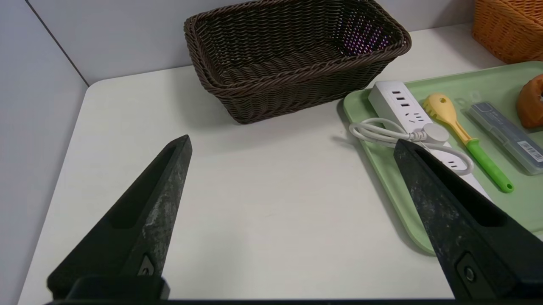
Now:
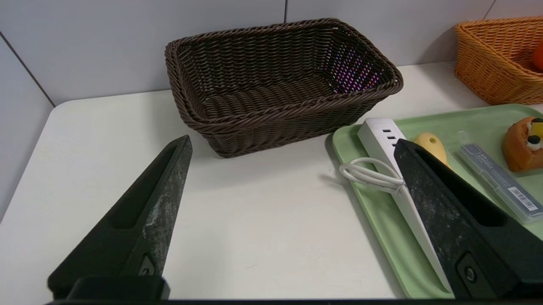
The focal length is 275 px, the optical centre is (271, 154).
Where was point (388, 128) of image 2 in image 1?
[398, 89]
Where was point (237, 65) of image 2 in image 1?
[251, 37]
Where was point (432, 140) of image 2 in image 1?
[442, 99]
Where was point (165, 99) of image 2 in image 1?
[187, 74]
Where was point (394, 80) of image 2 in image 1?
[402, 41]
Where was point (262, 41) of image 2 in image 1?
[274, 12]
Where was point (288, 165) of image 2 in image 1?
[302, 128]
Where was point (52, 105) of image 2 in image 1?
[87, 85]
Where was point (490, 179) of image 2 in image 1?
[500, 134]
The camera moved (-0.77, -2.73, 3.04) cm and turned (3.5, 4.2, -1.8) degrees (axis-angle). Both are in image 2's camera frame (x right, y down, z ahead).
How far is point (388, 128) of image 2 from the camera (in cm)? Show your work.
Match in image 1: (398, 89)
Lens distortion: small
With the camera's turn undone = (398, 89) rotated by (-3.5, -4.2, 1.8) degrees = (375, 112)
Disparity in y = 112 - 128 = -16 px
Pixels from centre = 112 - 154 = -42 px
Depth = (focal length · move down - pixels from centre · move ahead) / disparity = (275 · (-2.73) - (-42) · 3.04) / (-16) = (-750.75 - (-127.68)) / (-16) = -623.07 / (-16) = 38.9 cm
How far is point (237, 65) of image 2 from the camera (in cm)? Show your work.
Match in image 1: (251, 37)
Lens distortion: small
With the camera's turn undone = (251, 37) rotated by (-3.5, -4.2, 1.8) degrees = (235, 55)
Disparity in y = 55 - 65 = -10 px
Pixels from centre = 55 - 154 = -99 px
Depth = (focal length · move down - pixels from centre · move ahead) / disparity = (275 · (-2.73) - (-99) · 3.04) / (-10) = (-750.75 - (-300.96)) / (-10) = -449.79 / (-10) = 45.0 cm
